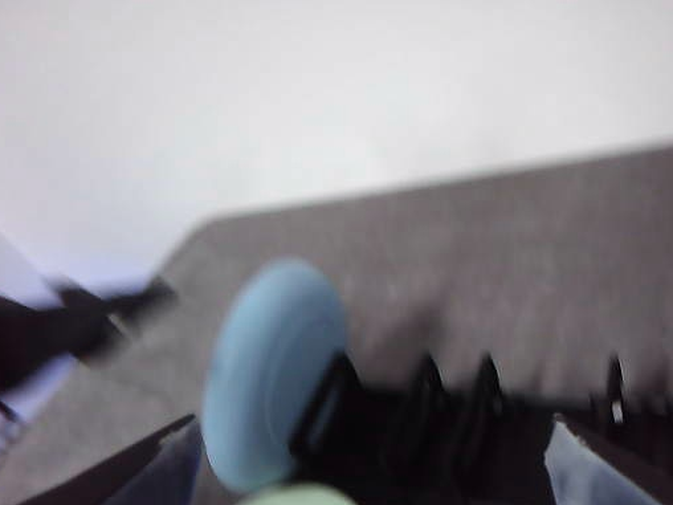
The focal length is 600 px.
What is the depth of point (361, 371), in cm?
63.4
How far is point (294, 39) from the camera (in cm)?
76.1
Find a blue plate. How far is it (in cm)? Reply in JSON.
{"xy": [273, 370], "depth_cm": 45.0}
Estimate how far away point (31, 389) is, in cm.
38.0
